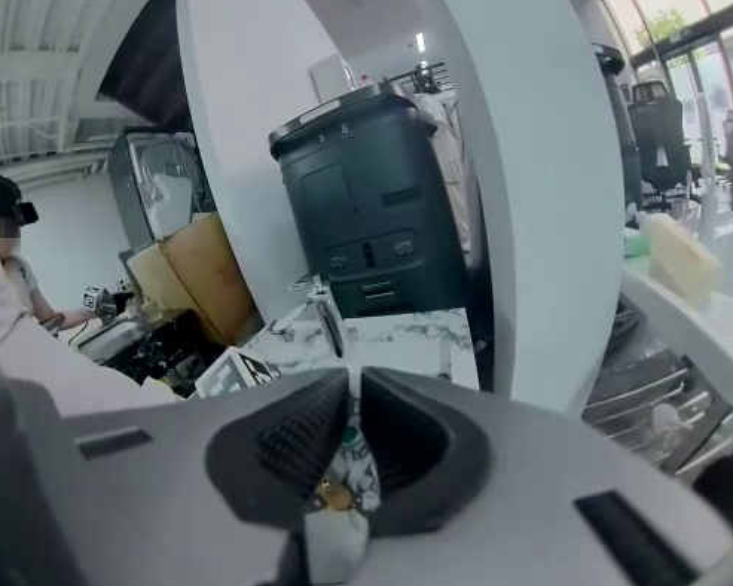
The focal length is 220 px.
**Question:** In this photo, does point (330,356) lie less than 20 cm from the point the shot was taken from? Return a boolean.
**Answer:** false

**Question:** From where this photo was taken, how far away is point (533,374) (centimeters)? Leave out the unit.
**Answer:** 41.0

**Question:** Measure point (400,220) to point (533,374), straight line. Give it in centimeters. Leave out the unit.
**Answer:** 51.2

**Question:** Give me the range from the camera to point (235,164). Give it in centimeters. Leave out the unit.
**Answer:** 64.4

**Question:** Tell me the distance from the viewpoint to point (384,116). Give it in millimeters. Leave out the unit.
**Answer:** 510

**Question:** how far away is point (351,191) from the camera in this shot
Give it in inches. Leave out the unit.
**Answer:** 24.5

